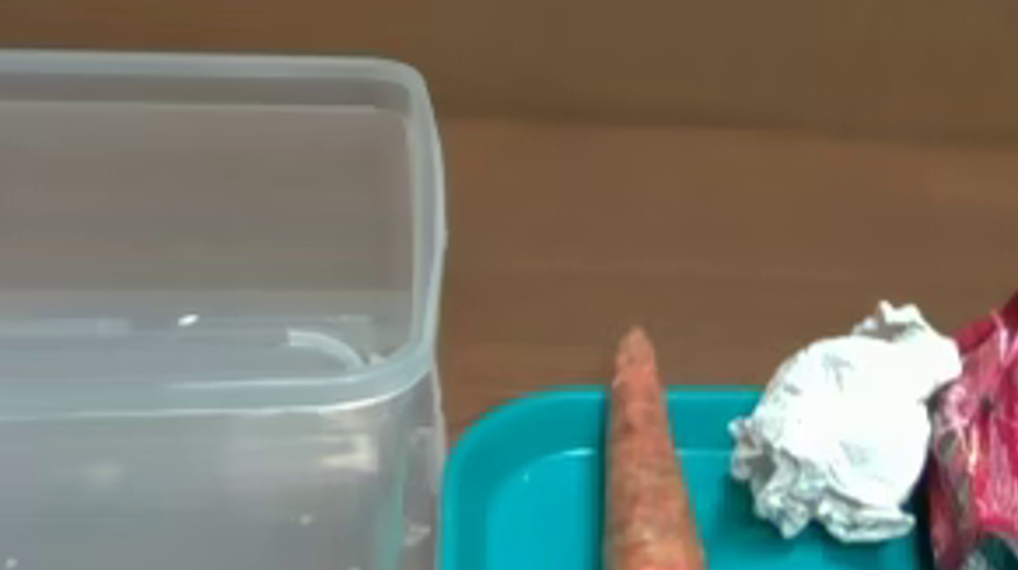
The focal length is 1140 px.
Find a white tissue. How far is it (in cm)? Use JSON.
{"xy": [827, 459], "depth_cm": 33.3}
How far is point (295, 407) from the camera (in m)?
0.228
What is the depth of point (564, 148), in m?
0.587
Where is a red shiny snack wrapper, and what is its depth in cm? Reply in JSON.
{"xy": [1012, 501], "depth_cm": 33.7}
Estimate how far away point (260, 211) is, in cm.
39.5
